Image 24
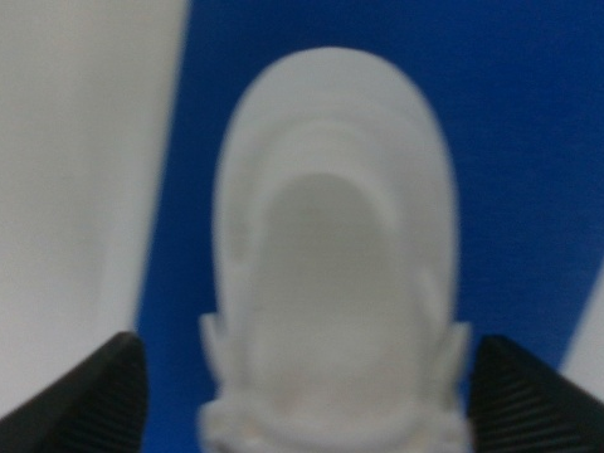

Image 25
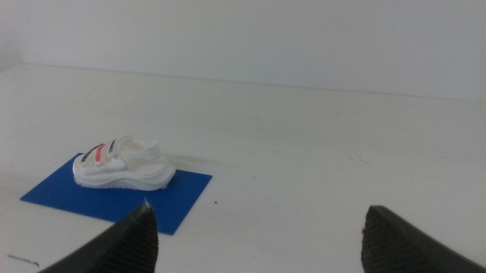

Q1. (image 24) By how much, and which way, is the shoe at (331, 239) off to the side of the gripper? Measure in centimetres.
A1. 0.7 cm to the right.

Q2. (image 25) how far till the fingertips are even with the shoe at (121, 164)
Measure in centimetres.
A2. 24.1 cm more.

